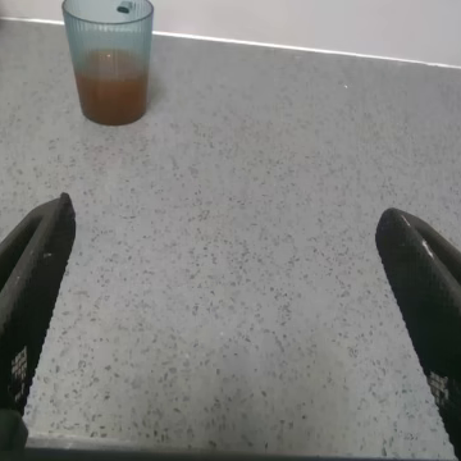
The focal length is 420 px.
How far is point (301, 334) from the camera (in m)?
0.289
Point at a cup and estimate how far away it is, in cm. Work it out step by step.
Position in the image: (108, 58)
Endpoints: (72, 62), (149, 62)
Span in the image = 149 - 72 = 77 px
Physical span ~ 7.3 cm
Depth = focal length * physical span / span in the image = 420 * 7.3 / 77 = 39.8 cm
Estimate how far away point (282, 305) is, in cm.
30.4
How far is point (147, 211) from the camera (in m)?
0.358
